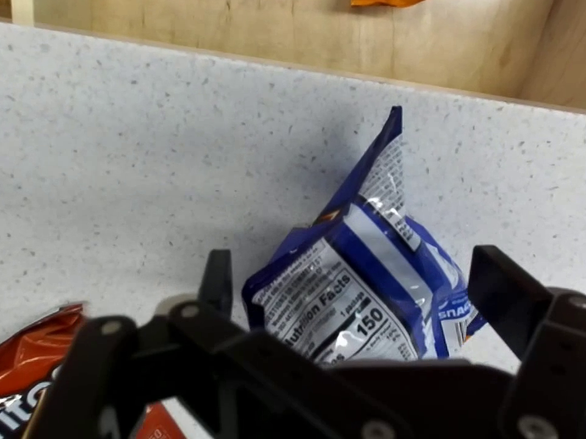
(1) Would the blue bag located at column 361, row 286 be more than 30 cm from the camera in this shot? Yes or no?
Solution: No
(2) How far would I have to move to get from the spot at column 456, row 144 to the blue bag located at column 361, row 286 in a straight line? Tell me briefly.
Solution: The distance is about 9.7 cm.
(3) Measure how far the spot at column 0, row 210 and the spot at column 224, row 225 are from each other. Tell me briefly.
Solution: My estimate is 12.2 cm.
